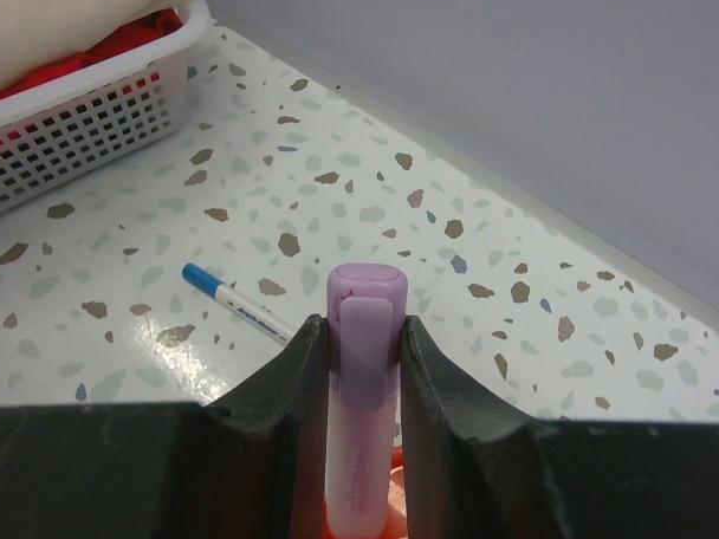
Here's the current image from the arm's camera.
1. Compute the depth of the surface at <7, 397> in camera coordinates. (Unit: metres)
0.285
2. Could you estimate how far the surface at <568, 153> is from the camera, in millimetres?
373
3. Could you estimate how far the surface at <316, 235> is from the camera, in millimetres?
357
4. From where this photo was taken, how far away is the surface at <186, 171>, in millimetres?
378
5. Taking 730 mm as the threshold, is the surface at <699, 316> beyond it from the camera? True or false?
false
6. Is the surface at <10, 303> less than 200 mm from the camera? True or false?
false
